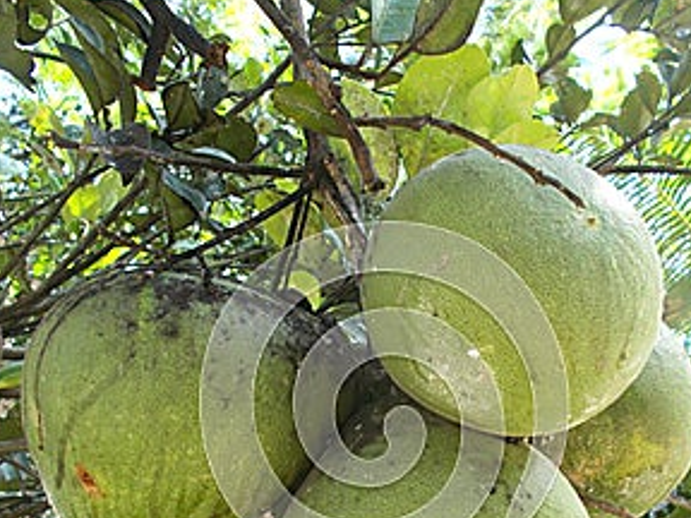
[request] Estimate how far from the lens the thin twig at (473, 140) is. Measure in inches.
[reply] 27.9 inches
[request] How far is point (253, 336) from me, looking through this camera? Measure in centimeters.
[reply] 81.5 centimeters
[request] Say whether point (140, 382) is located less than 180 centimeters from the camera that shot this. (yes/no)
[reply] Yes
